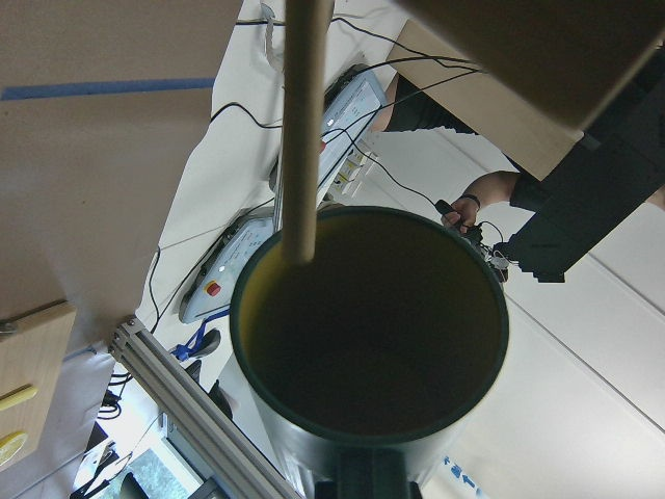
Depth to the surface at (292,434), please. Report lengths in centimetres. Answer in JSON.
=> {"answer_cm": 12.4}
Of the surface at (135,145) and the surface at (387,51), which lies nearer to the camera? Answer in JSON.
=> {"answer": "surface at (135,145)"}
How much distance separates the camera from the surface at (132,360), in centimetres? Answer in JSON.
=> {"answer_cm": 65.6}
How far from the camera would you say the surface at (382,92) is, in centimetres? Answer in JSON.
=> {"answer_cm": 100.0}
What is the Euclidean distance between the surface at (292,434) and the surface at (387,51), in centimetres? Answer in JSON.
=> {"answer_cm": 95.1}
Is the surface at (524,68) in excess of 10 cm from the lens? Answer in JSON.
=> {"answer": false}
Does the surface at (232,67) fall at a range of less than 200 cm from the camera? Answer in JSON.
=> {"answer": true}
